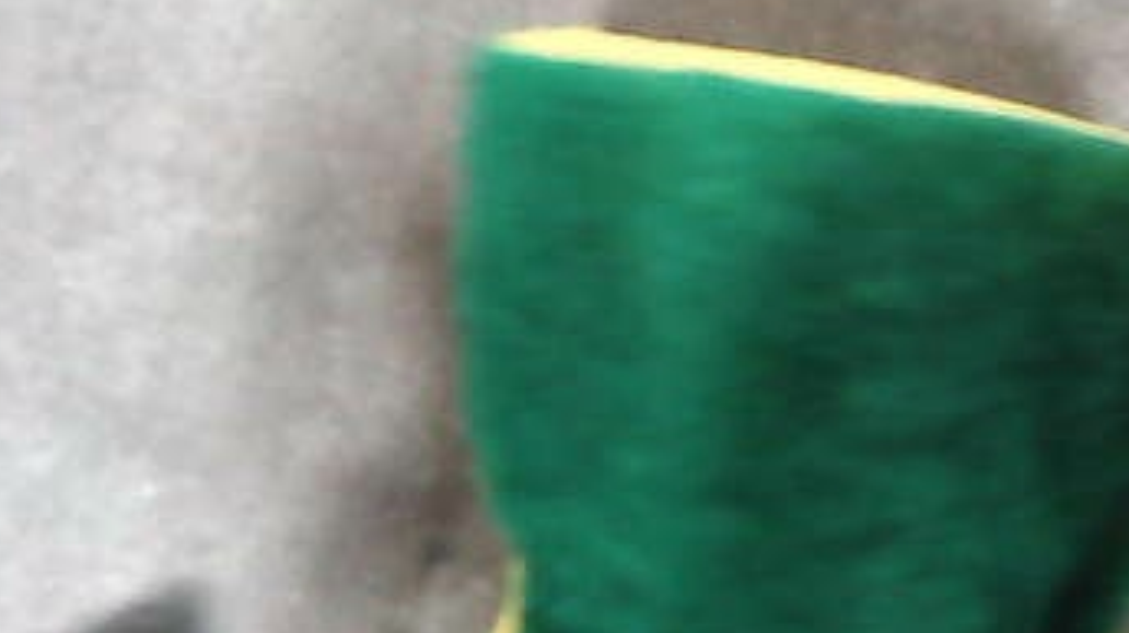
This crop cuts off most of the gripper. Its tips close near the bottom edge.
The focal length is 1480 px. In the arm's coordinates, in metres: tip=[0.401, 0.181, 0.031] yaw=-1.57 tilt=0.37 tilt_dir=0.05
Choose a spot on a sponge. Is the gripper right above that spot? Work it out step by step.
Sponge: at (868, 375)
Going straight down, the gripper lands at: (654, 615)
Gap right in the picture ≈ 0.016 m
Gap up in the picture ≈ 0.023 m
Picture right, in the arm's axes = (cos(yaw), sin(yaw)) = (cos(-1.57), sin(-1.57)) = (0.001, -1.000)
Picture up, in the arm's axes = (-sin(yaw), cos(yaw)) = (1.000, 0.001)
Move = gap right · picture right + gap up · picture up = 0.016 · (0.001, -1.000) + 0.023 · (1.000, 0.001) = (0.023, -0.016) m
Goal = tip + move = (0.401, 0.181) + (0.023, -0.016) = (0.424, 0.165) m
Distance to move = √(0.023² + (-0.016)²) = 0.028 m
Lined up (within 0.02 m)? 0.028 ≥ 0.02, so no
